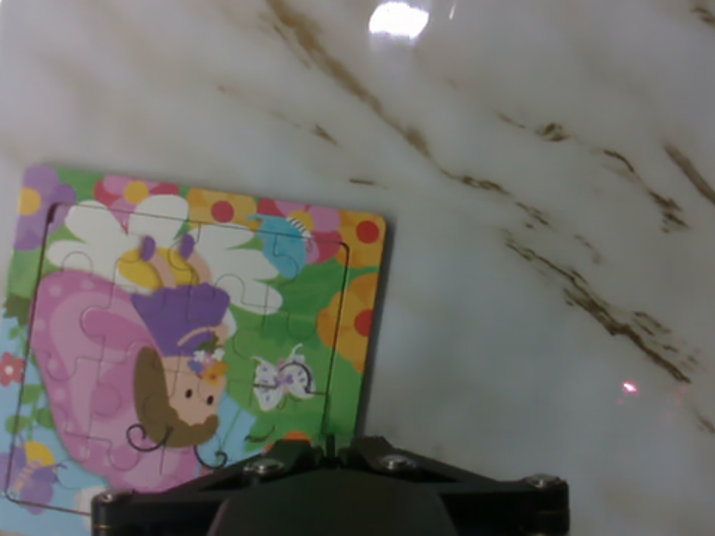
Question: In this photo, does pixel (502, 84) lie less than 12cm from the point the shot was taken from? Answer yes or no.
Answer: no

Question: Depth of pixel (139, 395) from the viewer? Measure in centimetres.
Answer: 26.7cm

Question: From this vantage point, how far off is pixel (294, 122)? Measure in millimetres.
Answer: 270mm

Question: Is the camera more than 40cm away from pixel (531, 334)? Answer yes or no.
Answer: no

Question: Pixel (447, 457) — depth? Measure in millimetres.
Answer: 268mm

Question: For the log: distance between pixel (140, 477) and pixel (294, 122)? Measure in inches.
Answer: 6.1in

